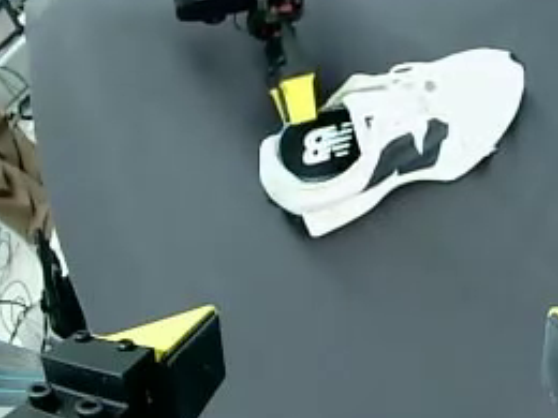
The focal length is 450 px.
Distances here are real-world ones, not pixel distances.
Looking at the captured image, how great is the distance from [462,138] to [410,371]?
0.770 ft

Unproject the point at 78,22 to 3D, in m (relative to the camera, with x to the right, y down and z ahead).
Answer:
(-0.408, -0.336, 0.761)

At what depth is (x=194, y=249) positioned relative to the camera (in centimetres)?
51.9

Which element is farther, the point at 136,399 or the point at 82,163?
the point at 82,163

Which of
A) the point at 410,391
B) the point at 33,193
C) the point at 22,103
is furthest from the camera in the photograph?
the point at 22,103

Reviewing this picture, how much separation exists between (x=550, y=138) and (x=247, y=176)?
341mm

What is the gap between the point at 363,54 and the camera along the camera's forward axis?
1.699 feet

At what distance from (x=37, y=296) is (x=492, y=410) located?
1721mm

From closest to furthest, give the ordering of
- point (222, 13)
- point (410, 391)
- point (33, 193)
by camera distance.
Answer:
point (222, 13), point (410, 391), point (33, 193)

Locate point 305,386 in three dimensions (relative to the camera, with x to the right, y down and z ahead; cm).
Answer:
(2.0, 18.0, 43.2)

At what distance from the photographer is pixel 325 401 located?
42.1cm

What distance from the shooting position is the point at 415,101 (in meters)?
0.383

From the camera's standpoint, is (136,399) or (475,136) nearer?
(136,399)

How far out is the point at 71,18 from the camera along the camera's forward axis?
0.777 metres

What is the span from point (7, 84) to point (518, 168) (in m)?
2.138

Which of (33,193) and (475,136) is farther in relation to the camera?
(33,193)

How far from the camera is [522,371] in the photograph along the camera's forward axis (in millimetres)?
361

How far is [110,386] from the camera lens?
7.6 cm

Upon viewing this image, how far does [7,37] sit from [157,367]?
212.0cm

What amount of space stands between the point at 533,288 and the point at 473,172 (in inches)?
5.34

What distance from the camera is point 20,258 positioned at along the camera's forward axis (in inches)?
67.78

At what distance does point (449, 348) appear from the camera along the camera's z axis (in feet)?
1.290

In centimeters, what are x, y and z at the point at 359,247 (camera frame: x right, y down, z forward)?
(8.1, 4.0, 45.3)
